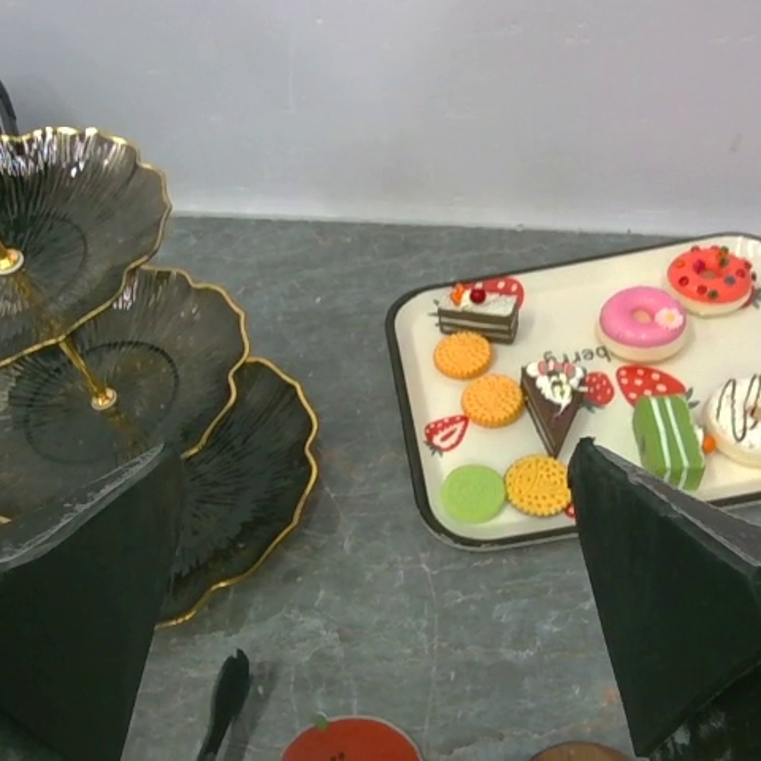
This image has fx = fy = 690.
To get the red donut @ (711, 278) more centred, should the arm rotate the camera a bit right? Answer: Yes
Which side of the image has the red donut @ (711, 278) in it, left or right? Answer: Right
